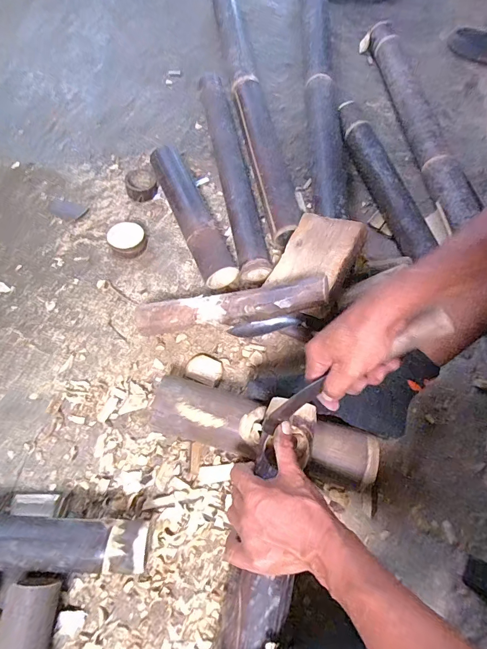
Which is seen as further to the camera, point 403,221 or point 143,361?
point 403,221

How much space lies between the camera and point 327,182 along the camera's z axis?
0.645 m

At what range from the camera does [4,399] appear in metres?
0.514

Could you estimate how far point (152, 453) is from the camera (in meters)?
0.504

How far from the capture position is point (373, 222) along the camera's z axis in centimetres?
70.8

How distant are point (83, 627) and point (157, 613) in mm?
84

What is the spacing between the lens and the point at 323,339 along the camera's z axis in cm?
37.9

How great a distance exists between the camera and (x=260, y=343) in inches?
22.99

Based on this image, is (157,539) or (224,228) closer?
(157,539)

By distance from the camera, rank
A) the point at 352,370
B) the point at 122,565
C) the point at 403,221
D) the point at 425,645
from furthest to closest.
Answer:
the point at 403,221, the point at 122,565, the point at 352,370, the point at 425,645

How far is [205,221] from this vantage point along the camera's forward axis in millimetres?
605

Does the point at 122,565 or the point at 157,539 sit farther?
the point at 157,539

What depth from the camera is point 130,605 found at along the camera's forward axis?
0.436 metres

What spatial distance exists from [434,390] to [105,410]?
20.02 inches

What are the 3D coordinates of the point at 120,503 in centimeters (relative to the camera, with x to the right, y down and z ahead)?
(-16.2, 23.6, 47.3)

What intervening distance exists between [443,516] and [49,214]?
800 millimetres

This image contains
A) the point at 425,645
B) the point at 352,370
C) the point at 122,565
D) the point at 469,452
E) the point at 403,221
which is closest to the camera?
the point at 425,645

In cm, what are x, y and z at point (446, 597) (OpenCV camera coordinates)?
(26.0, 34.9, 46.0)

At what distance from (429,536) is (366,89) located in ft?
3.000

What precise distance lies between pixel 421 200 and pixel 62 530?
791 mm

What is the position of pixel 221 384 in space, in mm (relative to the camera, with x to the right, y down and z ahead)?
(-34, 93, 555)

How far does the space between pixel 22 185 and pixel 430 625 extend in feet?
2.773

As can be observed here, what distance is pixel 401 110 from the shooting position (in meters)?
0.799
